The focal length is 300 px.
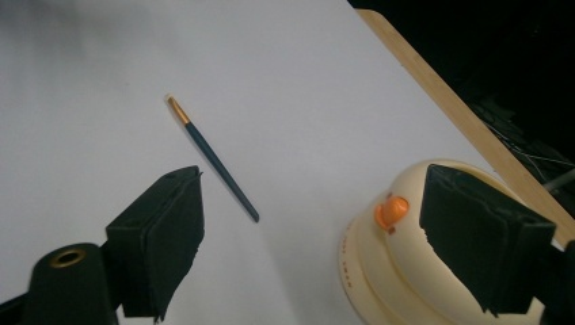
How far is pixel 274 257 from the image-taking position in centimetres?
21.9

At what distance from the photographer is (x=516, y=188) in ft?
1.243

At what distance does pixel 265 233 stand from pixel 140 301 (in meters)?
0.166

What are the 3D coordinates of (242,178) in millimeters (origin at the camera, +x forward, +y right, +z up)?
(251, -38, -12)

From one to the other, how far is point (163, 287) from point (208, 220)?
15.7cm

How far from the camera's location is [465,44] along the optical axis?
132.2cm

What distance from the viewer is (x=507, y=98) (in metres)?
1.807

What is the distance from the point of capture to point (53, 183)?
0.206m

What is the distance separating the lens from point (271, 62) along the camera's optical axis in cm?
35.9

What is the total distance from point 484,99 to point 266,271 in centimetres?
216.2

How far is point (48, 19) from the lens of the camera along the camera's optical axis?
0.297 m

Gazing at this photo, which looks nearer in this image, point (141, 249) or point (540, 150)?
point (141, 249)

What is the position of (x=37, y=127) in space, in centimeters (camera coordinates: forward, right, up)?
(22.7, -19.3, 2.8)

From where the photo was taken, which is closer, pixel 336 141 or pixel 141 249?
pixel 141 249

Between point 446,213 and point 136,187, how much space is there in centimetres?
21.0

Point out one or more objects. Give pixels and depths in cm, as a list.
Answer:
- paintbrush (213, 160): 24.9 cm
- container (393, 271): 16.7 cm
- orange knob (391, 211): 16.2 cm

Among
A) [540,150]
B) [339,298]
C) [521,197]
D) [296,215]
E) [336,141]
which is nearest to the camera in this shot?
[339,298]

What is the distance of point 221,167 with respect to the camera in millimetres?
247
